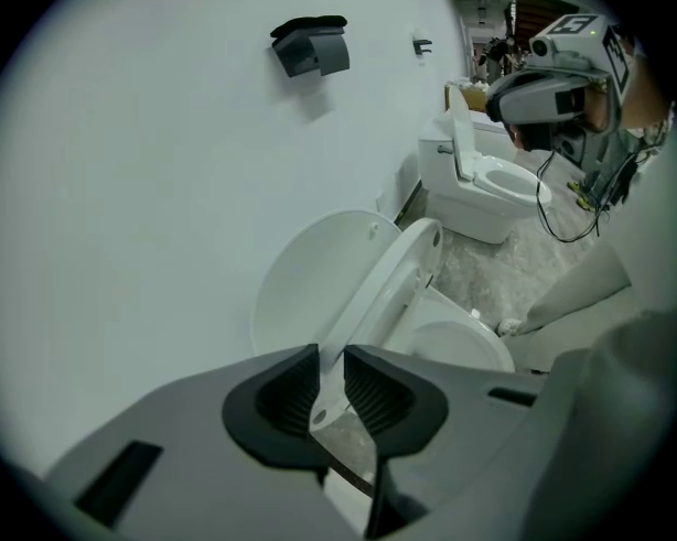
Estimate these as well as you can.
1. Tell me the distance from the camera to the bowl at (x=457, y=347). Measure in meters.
0.463 m
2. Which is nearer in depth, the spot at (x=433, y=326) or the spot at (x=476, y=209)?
The spot at (x=433, y=326)
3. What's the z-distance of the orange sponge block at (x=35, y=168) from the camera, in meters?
No orange sponge block in view, so I can't say.
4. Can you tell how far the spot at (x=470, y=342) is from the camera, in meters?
0.405 m
